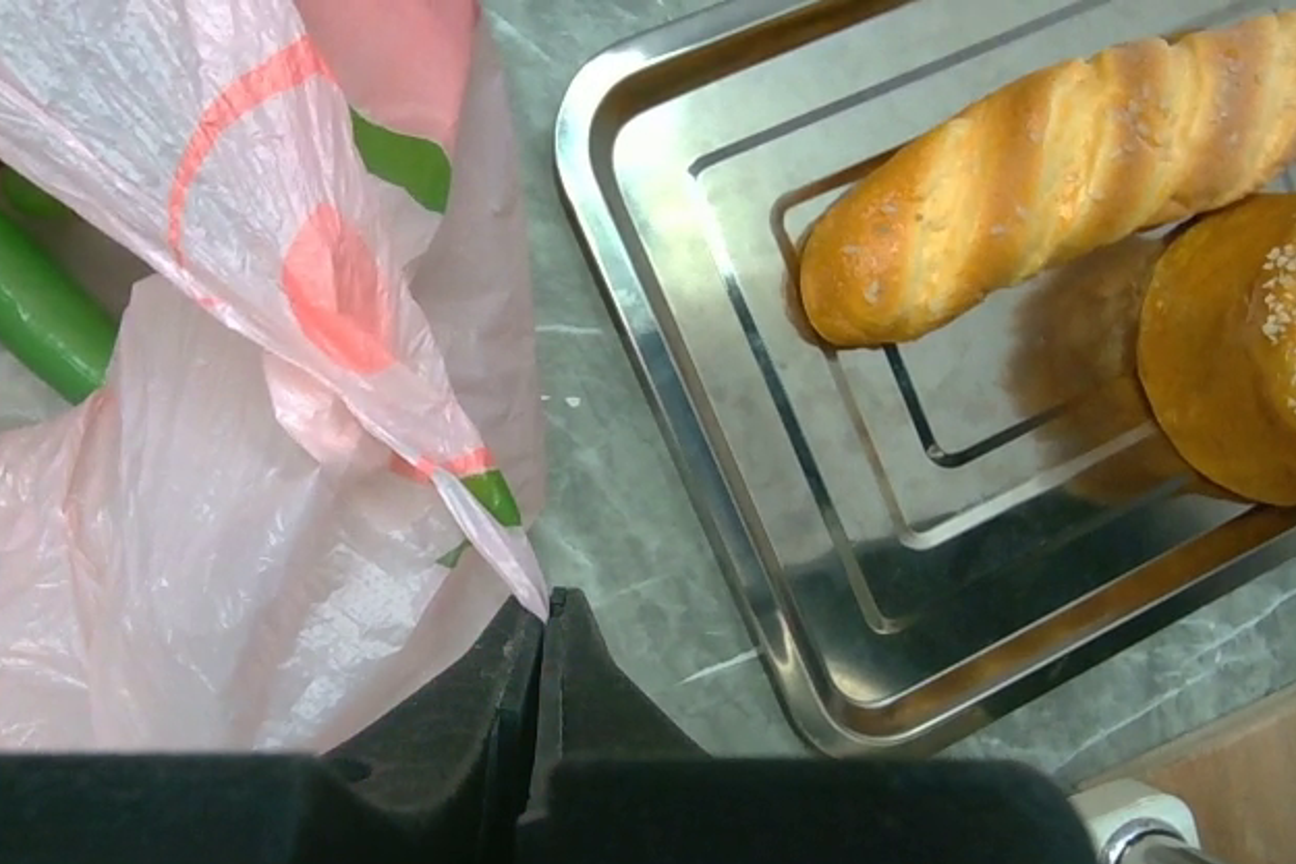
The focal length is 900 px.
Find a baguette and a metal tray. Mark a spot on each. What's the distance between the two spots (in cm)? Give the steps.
Baguette: at (1077, 156), depth ≈ 28.5 cm
Metal tray: at (724, 436), depth ≈ 30.5 cm
Gap in the image plane ≈ 14.1 cm
Depth gap = 30.5 − 28.5 = 2.0 cm
Straight-line distance = √(gap in the image plane² + depth gap²) = √(14.1² + 2.0²) = 14.2 cm
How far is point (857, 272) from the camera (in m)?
0.28
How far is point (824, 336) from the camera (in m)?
0.31
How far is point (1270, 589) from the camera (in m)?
0.34
